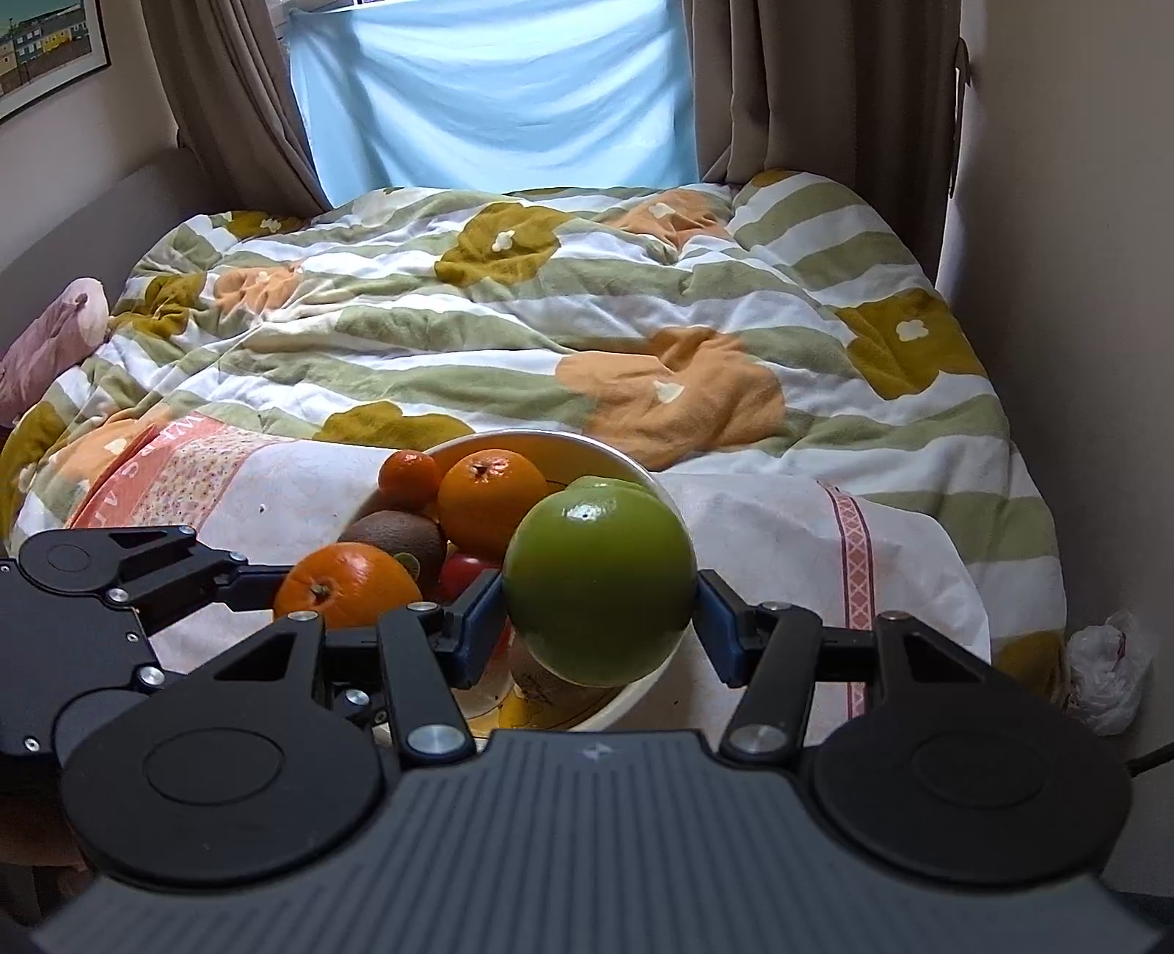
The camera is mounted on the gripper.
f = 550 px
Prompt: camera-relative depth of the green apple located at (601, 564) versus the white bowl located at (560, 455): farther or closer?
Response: closer

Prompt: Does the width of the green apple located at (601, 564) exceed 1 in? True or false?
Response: true

